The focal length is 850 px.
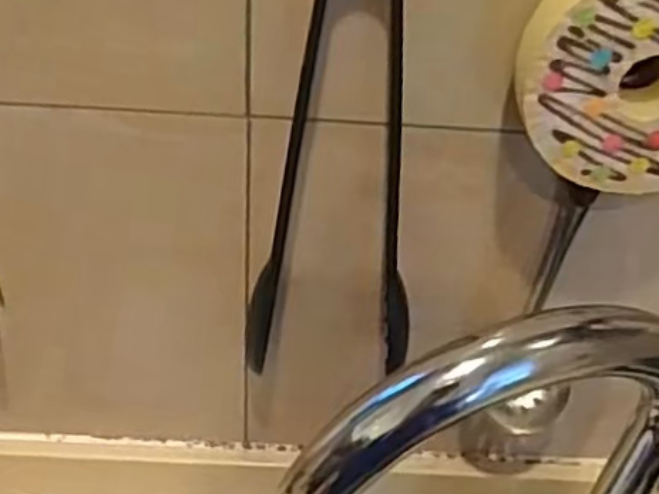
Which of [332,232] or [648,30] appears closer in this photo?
[648,30]

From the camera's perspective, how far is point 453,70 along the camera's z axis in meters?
0.406

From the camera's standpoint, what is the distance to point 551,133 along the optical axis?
38.2cm

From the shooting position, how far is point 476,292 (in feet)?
1.648

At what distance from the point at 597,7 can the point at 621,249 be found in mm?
186

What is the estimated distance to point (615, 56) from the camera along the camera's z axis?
1.178 feet

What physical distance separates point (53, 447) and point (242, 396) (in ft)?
0.488

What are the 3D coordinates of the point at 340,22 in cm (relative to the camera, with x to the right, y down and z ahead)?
(0.5, -10.1, 38.8)

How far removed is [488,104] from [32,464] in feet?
1.455

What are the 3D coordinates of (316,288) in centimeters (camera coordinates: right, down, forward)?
(-0.8, 2.5, 50.5)

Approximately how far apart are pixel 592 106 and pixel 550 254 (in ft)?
0.420

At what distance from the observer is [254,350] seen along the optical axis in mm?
500

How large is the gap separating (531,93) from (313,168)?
0.404ft

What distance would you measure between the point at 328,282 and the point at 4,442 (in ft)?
0.905

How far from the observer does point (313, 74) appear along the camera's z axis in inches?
16.04

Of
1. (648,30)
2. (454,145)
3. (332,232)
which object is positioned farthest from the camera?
(332,232)

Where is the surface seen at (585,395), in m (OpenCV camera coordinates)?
(0.180, 0.104, 0.599)

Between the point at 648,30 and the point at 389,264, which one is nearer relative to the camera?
the point at 648,30

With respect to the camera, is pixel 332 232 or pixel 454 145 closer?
pixel 454 145

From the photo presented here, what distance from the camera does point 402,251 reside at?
18.66 inches

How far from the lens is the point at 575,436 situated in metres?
0.606

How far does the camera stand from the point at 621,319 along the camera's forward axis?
14.07 inches

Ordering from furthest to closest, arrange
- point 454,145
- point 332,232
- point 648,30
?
1. point 332,232
2. point 454,145
3. point 648,30
